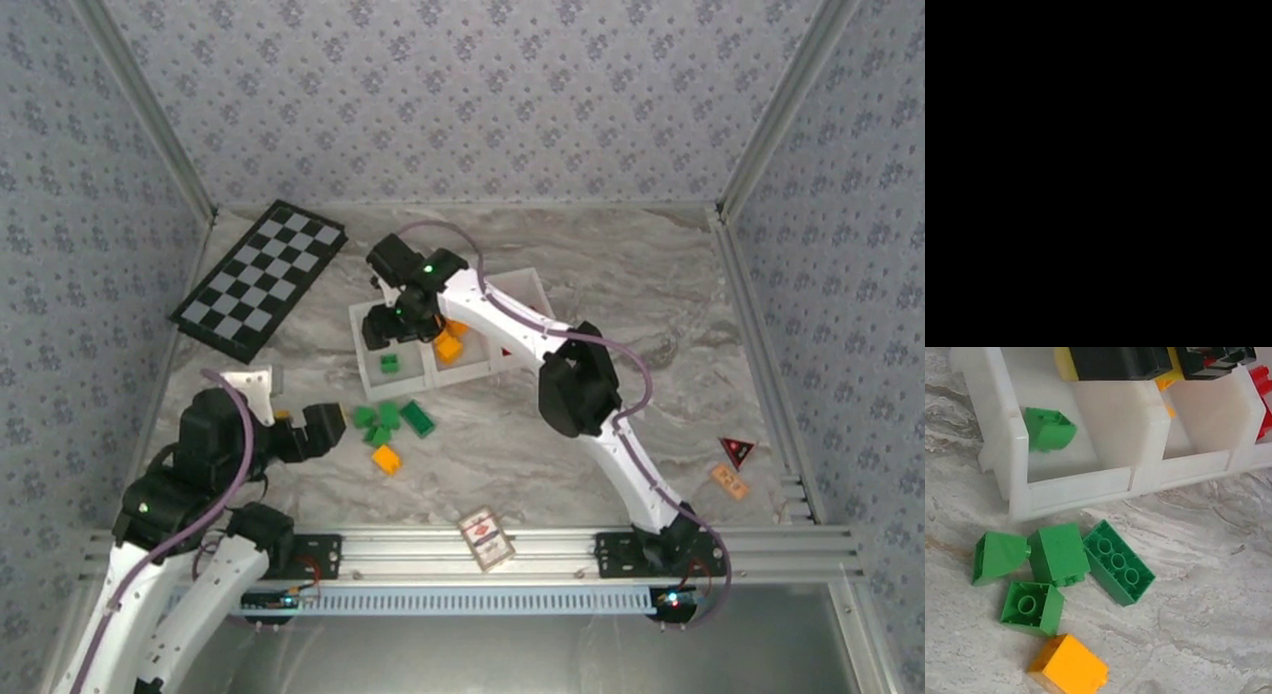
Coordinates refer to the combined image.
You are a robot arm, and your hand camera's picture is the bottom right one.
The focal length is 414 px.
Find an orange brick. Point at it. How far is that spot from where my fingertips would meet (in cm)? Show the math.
Where the fingertips would meet: at (1086, 673), depth ≈ 9.3 cm
Orange brick: at (1067, 669), depth ≈ 26.9 cm
Ahead = object depth − fingertip depth = 26.9 − 9.3 = 17.6 cm
Right of the fingertips ≈ -1.0 cm
Down from the fingertips ≈ 6.4 cm
Total distance = √(ahead² + right² + down²) = √(17.6² + (-1.0)² + 6.4²) = 18.8 cm
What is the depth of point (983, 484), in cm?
32.0
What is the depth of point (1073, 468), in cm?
36.1
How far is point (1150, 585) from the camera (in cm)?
32.6
